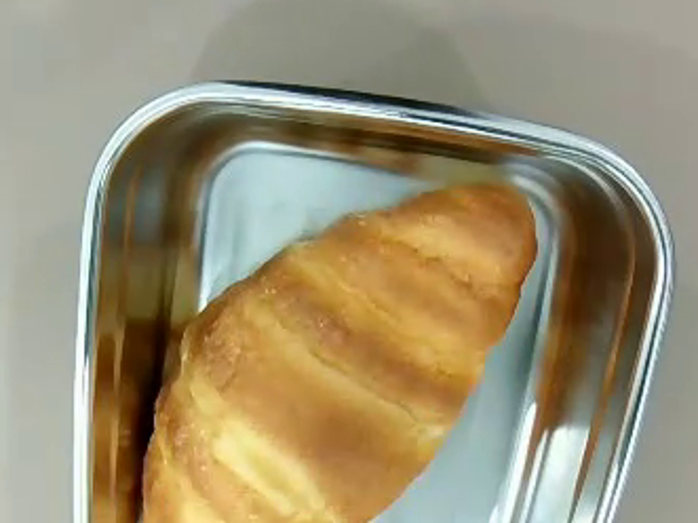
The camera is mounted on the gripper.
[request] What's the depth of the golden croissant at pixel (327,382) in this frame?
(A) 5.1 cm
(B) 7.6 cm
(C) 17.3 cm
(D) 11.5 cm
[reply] C
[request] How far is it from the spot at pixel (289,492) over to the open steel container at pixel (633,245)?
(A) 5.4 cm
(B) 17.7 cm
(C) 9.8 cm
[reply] C
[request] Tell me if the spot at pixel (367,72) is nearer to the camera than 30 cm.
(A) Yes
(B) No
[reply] A
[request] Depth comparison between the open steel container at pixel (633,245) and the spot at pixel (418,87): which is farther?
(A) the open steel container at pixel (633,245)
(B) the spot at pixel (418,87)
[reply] B
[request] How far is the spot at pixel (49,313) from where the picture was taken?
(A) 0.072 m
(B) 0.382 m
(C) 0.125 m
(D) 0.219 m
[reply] D
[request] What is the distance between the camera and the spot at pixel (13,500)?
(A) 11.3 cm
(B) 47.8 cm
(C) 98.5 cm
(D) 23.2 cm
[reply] D
